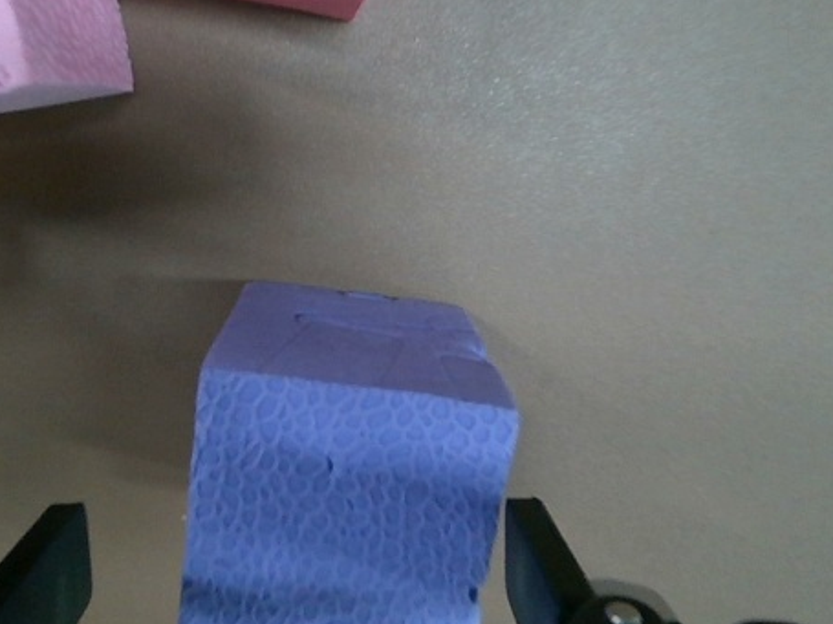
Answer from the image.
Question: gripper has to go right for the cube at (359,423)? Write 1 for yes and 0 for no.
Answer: 1

